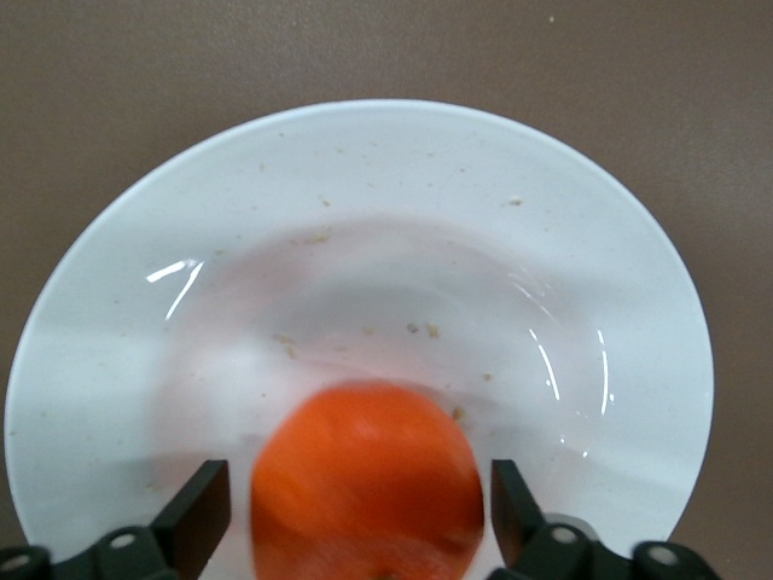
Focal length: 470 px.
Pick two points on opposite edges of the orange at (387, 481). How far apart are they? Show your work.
Physical size ≈ 7.0 cm
Endpoints: (251, 481), (480, 481)
Apparent size = 480 - 251 = 229 px
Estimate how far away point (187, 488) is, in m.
0.13
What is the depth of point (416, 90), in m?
0.16
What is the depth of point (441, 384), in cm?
18.6
